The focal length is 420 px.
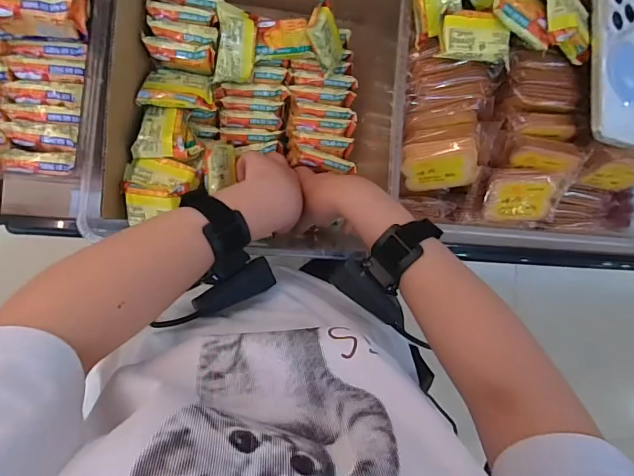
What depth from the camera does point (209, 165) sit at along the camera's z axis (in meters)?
0.430

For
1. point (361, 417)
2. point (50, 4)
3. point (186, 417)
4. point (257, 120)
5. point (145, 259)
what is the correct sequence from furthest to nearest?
1. point (257, 120)
2. point (50, 4)
3. point (145, 259)
4. point (361, 417)
5. point (186, 417)

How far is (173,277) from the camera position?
0.306 metres

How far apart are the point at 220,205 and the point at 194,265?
52 millimetres

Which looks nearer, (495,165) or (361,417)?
(361,417)

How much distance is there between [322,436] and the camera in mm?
251

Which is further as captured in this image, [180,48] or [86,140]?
[180,48]

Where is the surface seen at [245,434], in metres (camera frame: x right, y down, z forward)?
(-0.037, 0.100, 0.219)

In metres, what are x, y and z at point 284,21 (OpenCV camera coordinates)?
(-0.038, -0.251, 0.474)

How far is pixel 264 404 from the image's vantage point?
27.4cm

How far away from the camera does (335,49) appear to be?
48.4cm

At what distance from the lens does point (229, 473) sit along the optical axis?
19.7 centimetres

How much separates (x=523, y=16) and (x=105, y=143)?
40.0cm

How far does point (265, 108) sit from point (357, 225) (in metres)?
0.210

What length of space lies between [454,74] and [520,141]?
0.094 metres

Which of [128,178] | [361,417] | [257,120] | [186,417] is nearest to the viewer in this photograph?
[186,417]

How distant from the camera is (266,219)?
1.224 ft

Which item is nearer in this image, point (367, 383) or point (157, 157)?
point (367, 383)

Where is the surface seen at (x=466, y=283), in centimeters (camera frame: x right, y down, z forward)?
(11.9, 3.6, 34.1)

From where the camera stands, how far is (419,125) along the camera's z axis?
1.434 feet

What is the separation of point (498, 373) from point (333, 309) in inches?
6.08

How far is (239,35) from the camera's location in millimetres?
451

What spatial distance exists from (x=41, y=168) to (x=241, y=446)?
311 mm
